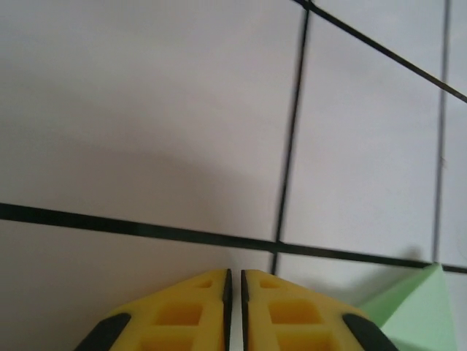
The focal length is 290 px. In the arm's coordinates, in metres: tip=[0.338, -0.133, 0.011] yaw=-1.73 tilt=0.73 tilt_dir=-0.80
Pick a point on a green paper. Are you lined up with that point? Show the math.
Green paper: at (412, 311)
Going straight down, the gripper lands at: (231, 280)
Offset right in the image ≈ 0.080 m
Offset up in the image ≈ -0.020 m
Image right, in the arm's axes = (cos(yaw), sin(yaw)) = (cos(-1.73), sin(-1.73)) = (-0.159, -0.987)
Image up, in the arm's axes = (-sin(yaw), cos(yaw)) = (0.987, -0.159)
Move = offset right × image right + offset up × image up = 0.080 × (-0.159, -0.987) + (-0.020) × (0.987, -0.159) = (-0.032, -0.076) m
New position = tip + move = (0.338, -0.133) + (-0.032, -0.076) = (0.306, -0.209) m
Length of the move = √((-0.032)² + (-0.076)²) = 0.082 m
Lined up (within 0.02 m)? 0.082 ≥ 0.02, so no
